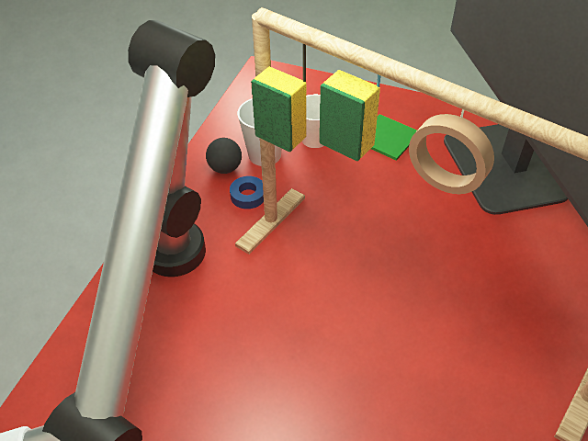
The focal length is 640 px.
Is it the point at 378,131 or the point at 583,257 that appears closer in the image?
the point at 583,257

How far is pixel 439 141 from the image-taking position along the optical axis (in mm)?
1263

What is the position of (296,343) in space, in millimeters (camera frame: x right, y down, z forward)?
(3, 184, 969)

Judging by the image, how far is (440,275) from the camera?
3.445 ft

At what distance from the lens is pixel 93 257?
1961 millimetres

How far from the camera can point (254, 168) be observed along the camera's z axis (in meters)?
1.219

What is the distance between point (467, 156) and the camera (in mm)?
1220

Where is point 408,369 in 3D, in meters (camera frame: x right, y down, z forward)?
(0.167, 0.217, 0.938)

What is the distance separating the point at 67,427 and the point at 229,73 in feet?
6.622

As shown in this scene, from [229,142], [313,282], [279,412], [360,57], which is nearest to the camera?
[360,57]

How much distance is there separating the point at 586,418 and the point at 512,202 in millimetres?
402

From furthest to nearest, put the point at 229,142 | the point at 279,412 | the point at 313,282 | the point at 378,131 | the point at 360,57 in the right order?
the point at 378,131 > the point at 229,142 > the point at 313,282 > the point at 279,412 > the point at 360,57

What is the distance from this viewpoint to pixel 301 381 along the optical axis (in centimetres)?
92.7

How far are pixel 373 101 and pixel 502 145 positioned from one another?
55.2cm

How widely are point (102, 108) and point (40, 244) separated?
0.664 metres

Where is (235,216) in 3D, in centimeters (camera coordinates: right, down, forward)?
(-10.3, -0.7, 113.9)

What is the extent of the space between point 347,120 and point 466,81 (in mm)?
1885

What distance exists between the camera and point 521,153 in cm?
115.4

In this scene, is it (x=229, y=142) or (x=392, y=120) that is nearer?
(x=229, y=142)

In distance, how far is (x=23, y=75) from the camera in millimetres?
2575

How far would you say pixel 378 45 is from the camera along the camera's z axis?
269.2 cm

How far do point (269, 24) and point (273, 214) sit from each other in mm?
373
